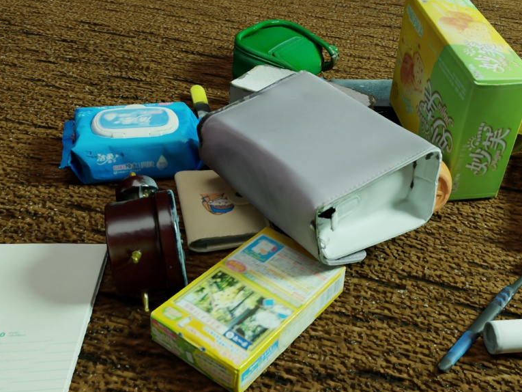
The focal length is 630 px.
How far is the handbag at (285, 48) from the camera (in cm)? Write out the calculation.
Opposite edges: (233, 53), (337, 48)
True size ≈ 14.4 cm
Size in pixels = √((337 − 233)² + (53 − 48)²) = 104 px
Depth = focal length × true size / size in pixels = 630 × 14.4 / 104 = 87.2 cm
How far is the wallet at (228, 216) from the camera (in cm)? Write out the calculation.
Opposite edges: (182, 221), (268, 221)
True size ≈ 8.3 cm
Size in pixels = 268 − 182 = 86 px
Depth = focal length × true size / size in pixels = 630 × 8.3 / 86 = 60.8 cm
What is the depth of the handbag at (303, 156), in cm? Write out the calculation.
Opposite edges: (244, 97), (411, 230)
True size ≈ 19.9 cm
Size in pixels = √((411 − 244)² + (230 − 97)²) = 213 px
Depth = focal length × true size / size in pixels = 630 × 19.9 / 213 = 58.9 cm
